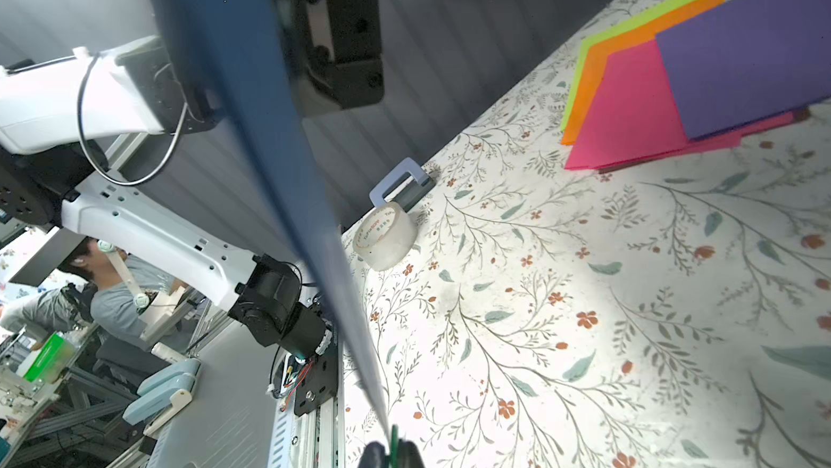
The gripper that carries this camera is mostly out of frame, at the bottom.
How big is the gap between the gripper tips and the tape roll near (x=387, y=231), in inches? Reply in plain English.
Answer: The tape roll near (x=387, y=231) sits 17in from the gripper's fingertips.
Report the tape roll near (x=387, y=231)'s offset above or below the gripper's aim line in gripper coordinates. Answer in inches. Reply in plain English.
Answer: The gripper's vertical error to the tape roll near (x=387, y=231), expressed in its own frame, is 4in down.
